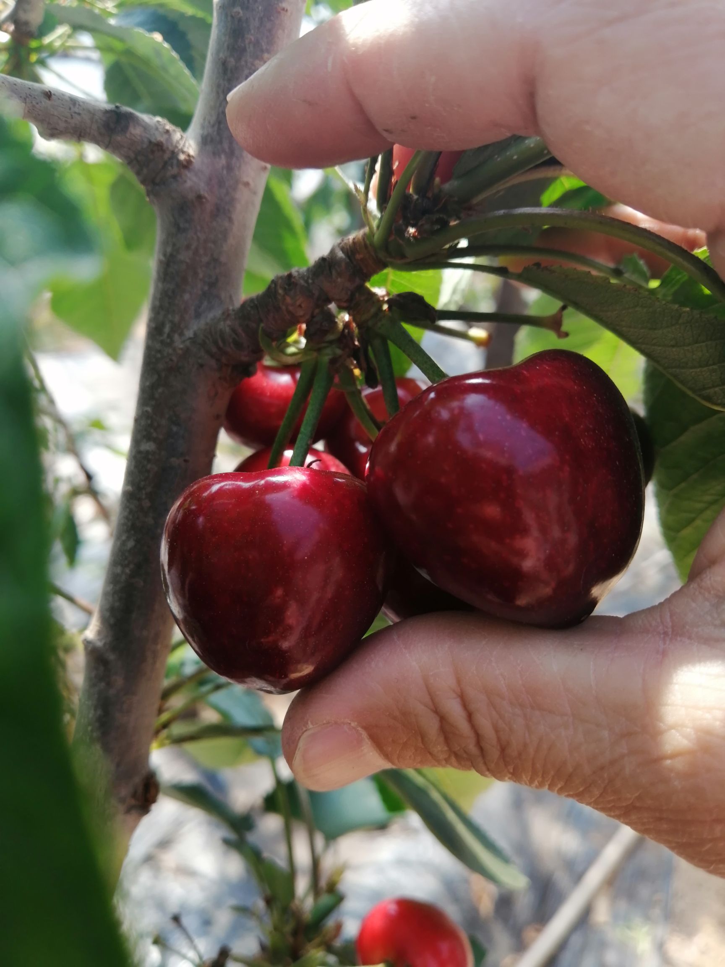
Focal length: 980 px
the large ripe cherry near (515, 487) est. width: 0.030 metres
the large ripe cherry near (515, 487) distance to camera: 0.104 metres
